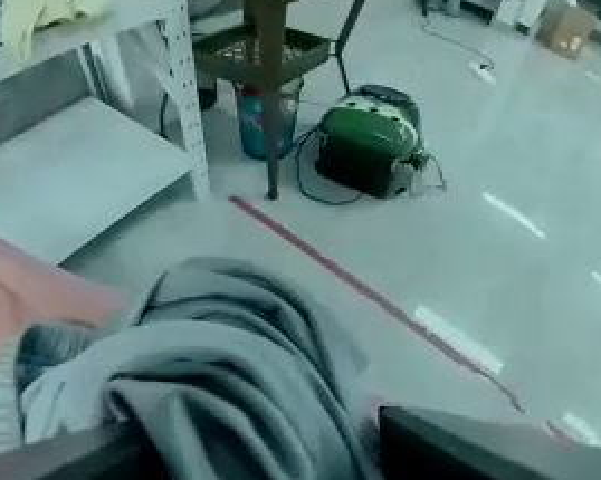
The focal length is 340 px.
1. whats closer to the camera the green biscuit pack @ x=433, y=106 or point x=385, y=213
I can't tell, because I don't see any green biscuit pack.
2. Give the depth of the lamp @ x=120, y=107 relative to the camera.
This image doesn't seem to have a lamp in it.
3. Point to any cloth, then give the depth in centimetres.
x=240, y=402, 8.8 cm
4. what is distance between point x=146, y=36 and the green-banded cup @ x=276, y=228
I can't find the green-banded cup in this picture.
5. Where along the depth axis is point x=30, y=79, counting from the camera?
85.9 cm.
